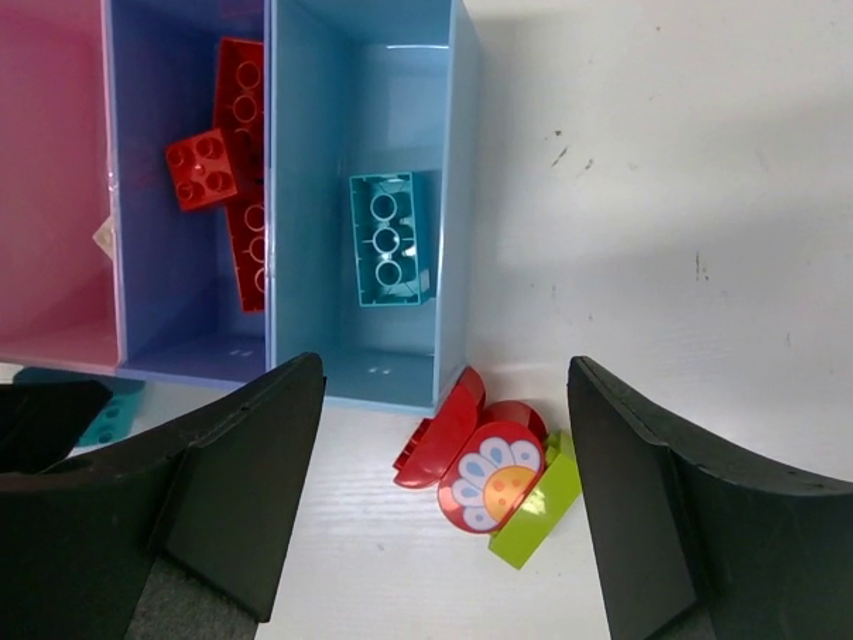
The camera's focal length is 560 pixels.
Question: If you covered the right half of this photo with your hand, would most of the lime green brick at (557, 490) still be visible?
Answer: no

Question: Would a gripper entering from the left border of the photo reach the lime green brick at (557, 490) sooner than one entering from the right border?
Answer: no

